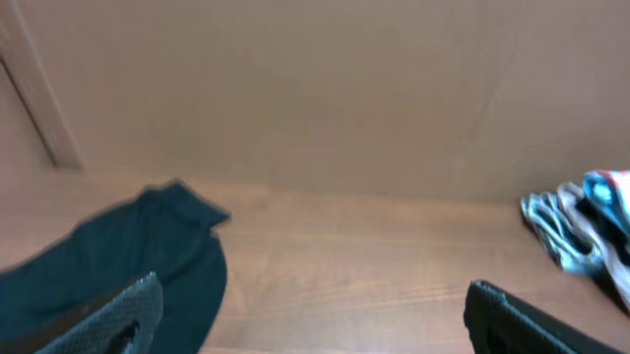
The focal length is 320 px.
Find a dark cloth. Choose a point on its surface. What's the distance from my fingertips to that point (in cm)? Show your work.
Where the fingertips would meet: pixel (313, 291), depth ≈ 9.5 cm
Dark cloth: pixel (148, 236), depth ≈ 53.9 cm
Ahead = object depth − fingertip depth = 53.9 − 9.5 = 44.4 cm
Right of the fingertips ≈ -28.5 cm
Down from the fingertips ≈ 6.5 cm
Straight-line distance = √(ahead² + right² + down²) = √(44.4² + (-28.5)² + 6.5²) = 53.2 cm
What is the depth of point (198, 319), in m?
0.438
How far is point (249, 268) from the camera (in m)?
0.524
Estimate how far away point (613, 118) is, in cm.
62.7
